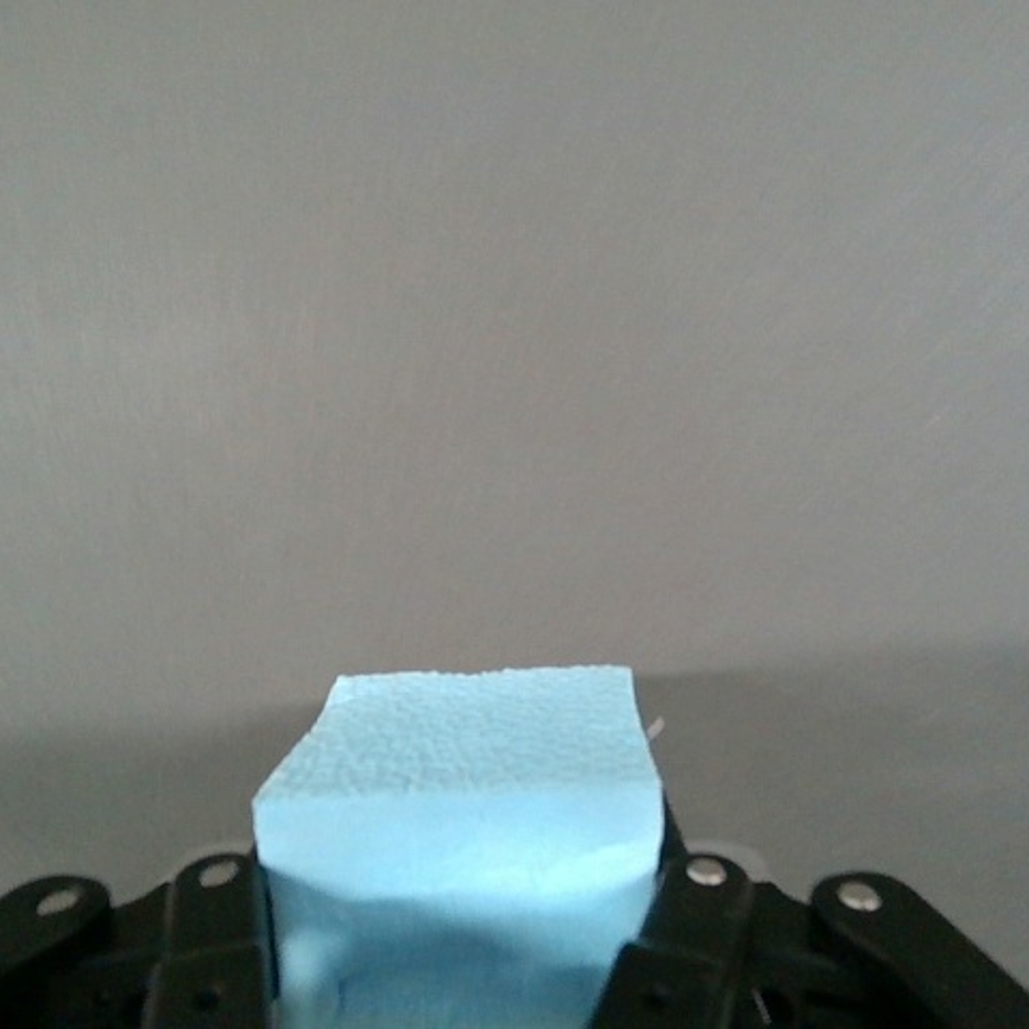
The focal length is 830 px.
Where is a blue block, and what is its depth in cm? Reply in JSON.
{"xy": [459, 826], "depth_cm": 11.5}
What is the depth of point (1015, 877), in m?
0.23
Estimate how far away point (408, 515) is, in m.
0.23
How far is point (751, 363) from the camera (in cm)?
23.1
